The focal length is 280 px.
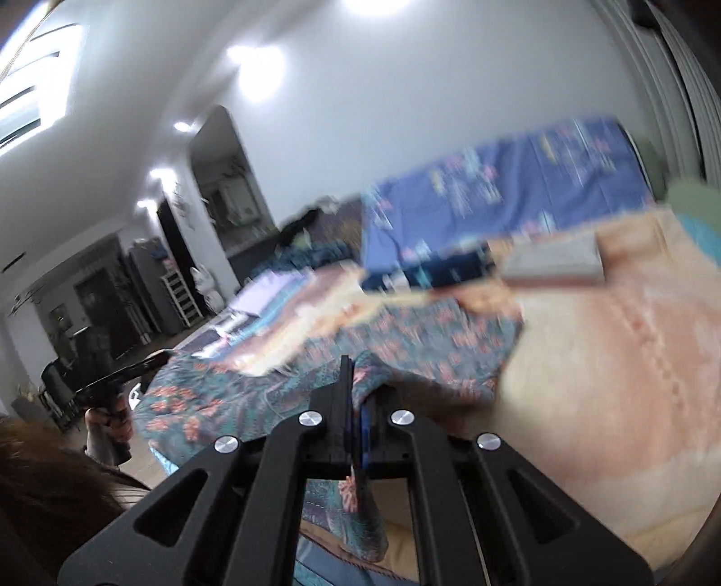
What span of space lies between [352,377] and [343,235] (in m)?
1.580

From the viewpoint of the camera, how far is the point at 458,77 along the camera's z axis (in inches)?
42.42

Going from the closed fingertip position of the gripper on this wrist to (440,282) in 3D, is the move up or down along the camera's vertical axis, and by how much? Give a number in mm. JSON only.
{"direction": "up", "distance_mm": 55}

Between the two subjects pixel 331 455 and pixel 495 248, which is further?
pixel 495 248

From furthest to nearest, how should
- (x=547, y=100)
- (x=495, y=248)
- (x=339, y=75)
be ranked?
(x=339, y=75), (x=547, y=100), (x=495, y=248)

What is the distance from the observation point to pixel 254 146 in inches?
77.45

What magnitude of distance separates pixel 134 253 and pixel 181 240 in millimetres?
1077

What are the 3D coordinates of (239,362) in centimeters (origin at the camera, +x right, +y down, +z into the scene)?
(-37.1, 23.1, 79.0)

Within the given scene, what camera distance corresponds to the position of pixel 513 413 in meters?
0.265

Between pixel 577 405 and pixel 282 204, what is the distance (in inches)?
87.96

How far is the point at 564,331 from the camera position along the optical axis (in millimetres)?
324

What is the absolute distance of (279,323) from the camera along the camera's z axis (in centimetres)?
99.4

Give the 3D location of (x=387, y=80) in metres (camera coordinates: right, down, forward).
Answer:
(0.186, -1.239, 1.267)

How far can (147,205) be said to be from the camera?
11.195 feet

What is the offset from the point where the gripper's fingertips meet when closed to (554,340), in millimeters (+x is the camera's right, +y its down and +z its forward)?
(294, 38, 194)

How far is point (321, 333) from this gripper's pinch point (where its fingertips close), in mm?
577

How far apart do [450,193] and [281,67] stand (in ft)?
5.215

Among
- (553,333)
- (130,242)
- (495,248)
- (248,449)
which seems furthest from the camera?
(130,242)

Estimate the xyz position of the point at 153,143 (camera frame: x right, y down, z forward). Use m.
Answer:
(-2.422, -1.757, 2.244)

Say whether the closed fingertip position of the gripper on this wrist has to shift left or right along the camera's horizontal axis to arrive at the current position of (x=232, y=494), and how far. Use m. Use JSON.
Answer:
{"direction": "left", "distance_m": 0.034}

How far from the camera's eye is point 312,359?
582mm

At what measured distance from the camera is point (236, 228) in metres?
3.816

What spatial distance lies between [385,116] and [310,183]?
2.465 ft

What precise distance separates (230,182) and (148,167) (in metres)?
1.334

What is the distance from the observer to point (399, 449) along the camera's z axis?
2.82 inches

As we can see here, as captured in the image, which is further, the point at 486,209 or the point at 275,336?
the point at 486,209

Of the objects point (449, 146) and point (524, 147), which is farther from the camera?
point (449, 146)
